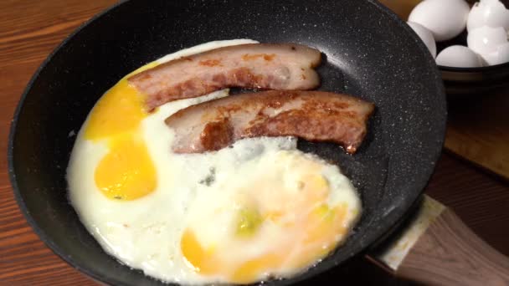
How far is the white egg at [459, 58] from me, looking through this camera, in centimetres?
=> Around 85.2 centimeters
